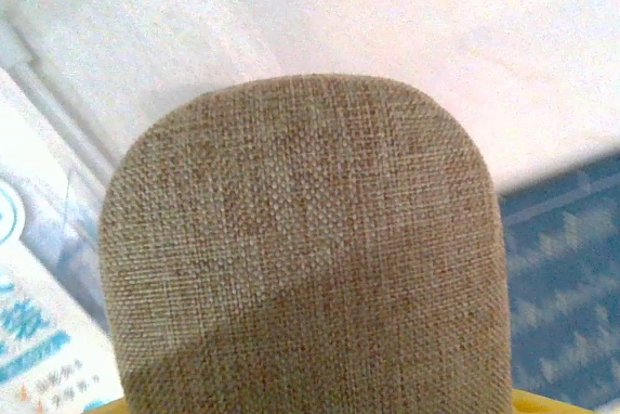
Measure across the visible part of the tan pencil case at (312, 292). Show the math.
Real size ≈ 6.0 cm
Edge pixels: (104, 292), (506, 292)
Apparent size = 506 - 104 = 402 px
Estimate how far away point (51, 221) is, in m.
0.132
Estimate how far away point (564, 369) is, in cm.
20.7
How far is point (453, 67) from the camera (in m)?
0.161
